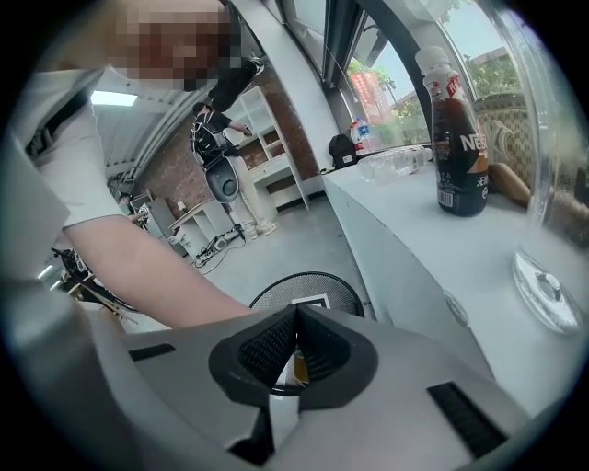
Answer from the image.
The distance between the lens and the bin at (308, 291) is 0.307 m.
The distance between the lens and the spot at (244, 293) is 0.788 m.
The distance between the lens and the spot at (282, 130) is 1.837 m.
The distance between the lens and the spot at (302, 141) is 1.898 m.
